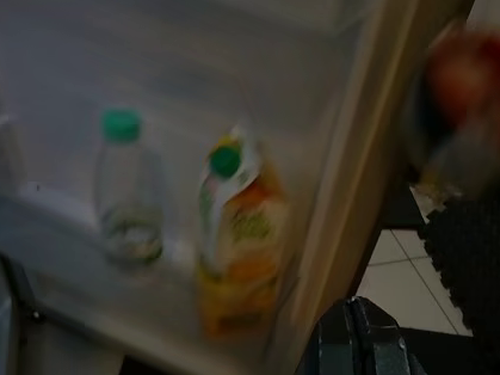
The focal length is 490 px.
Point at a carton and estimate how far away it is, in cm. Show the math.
Pixel: (240, 240)
Endpoints: (201, 232), (288, 232)
Size in pixels = 288 - 201 = 87 px
True size ≈ 6.7 cm
Distance = focal length × true size / size in pixels = 490 × 6.7 / 87 = 37.7 cm
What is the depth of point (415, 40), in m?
0.276
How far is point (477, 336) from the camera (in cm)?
102.0
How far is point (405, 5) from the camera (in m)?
0.263
